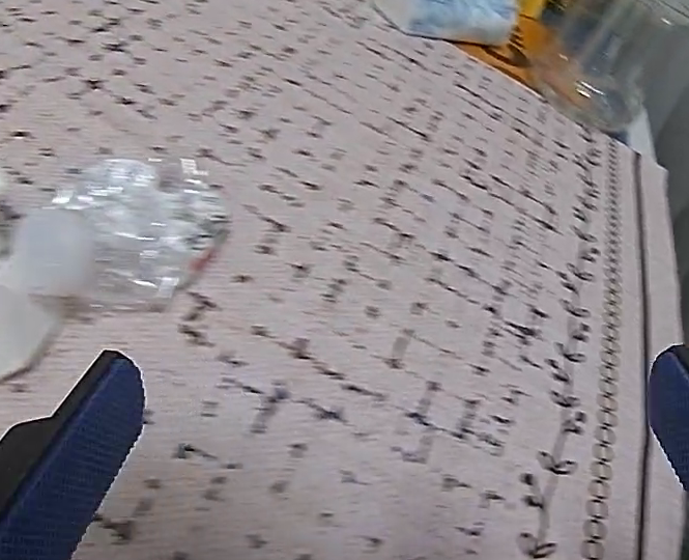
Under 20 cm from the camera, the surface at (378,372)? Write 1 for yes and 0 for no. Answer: 0
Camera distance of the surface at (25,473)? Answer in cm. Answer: 7.9
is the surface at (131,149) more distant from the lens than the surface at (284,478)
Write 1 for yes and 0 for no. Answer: 1
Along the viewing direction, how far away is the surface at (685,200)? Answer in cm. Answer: 84.7
